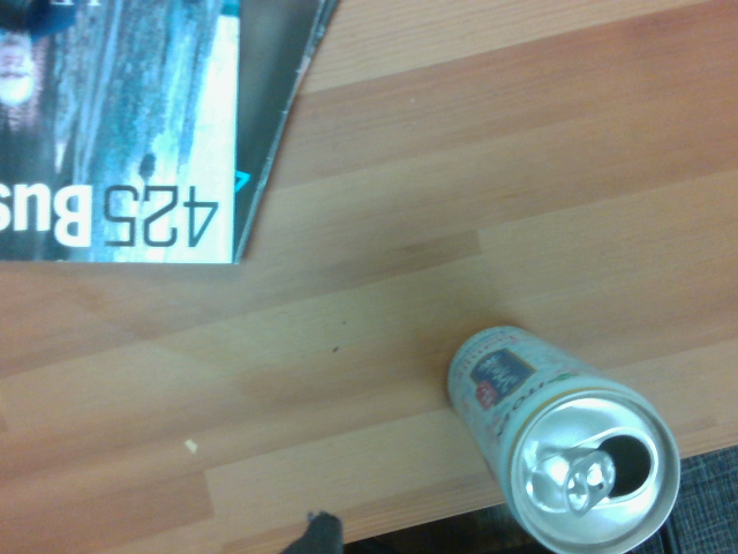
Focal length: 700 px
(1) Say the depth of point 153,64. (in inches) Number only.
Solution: 13.0
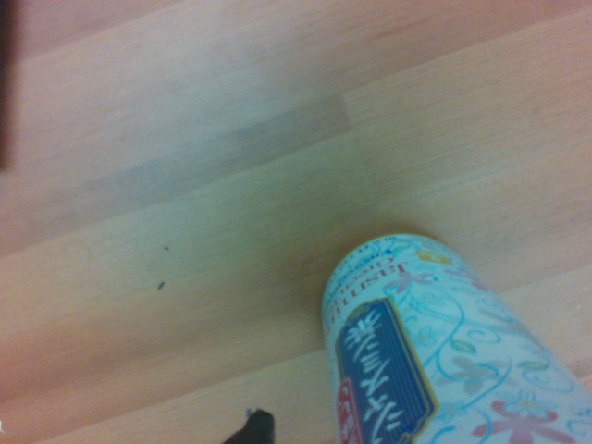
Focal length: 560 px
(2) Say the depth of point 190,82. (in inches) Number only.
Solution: 7.3
